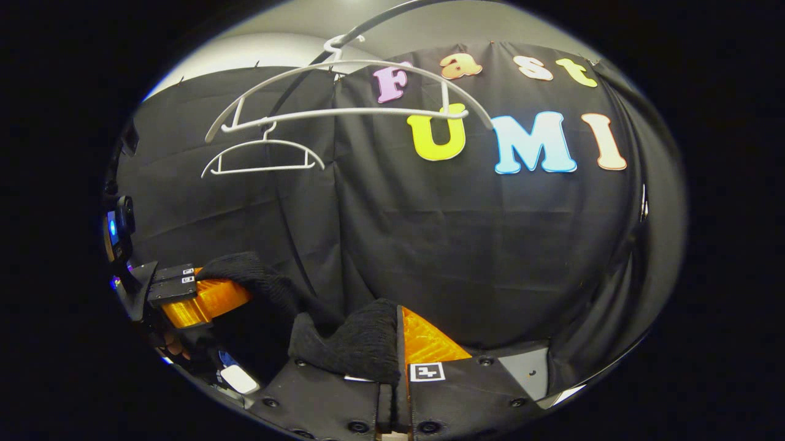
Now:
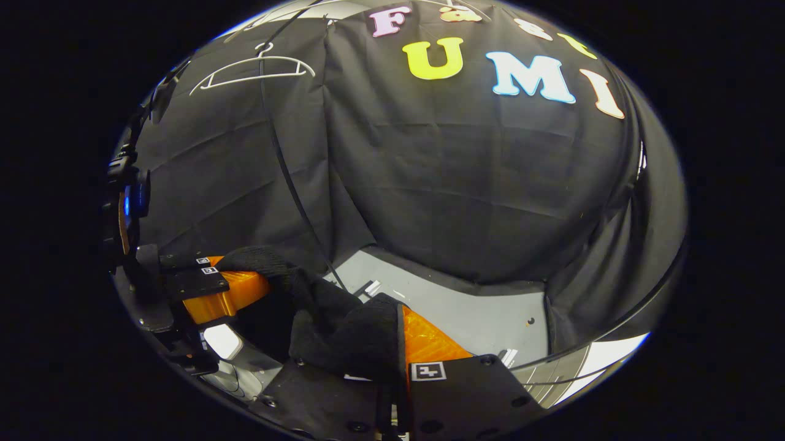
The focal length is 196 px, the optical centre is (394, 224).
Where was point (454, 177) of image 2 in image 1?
[458, 264]
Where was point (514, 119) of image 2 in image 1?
[516, 201]
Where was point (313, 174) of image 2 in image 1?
[326, 257]
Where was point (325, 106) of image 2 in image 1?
[337, 187]
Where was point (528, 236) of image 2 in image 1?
[530, 308]
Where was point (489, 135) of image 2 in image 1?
[491, 221]
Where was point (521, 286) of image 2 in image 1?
[525, 346]
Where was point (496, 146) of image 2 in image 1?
[498, 232]
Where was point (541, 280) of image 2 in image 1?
[545, 338]
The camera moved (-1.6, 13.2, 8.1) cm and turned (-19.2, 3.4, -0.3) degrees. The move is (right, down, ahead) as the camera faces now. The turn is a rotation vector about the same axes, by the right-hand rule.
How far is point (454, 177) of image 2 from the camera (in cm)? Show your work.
Same point in image 1: (458, 264)
Lens distortion: too large to triangulate
Estimated depth: about 74.8 cm
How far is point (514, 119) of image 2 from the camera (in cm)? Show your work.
Same point in image 1: (516, 201)
Lens distortion: too large to triangulate
Estimated depth: about 52.2 cm
